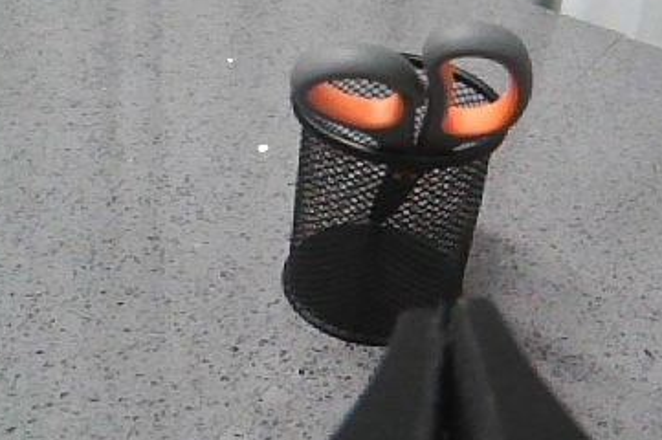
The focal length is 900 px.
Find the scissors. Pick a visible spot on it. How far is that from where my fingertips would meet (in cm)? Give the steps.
Where the fingertips would meet: at (456, 371), depth ≈ 11.7 cm
Scissors: at (336, 74), depth ≈ 29.2 cm
Forward = object depth - fingertip depth = 29.2 - 11.7 = 17.5 cm
Right of the fingertips ≈ -3.8 cm
Down from the fingertips ≈ -4.9 cm
Straight-line distance = √(forward² + right² + down²) = √(17.5² + (-3.8)² + (-4.9)²) = 18.6 cm
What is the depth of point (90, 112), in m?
0.496
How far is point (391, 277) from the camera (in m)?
0.351
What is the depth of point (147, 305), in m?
0.372
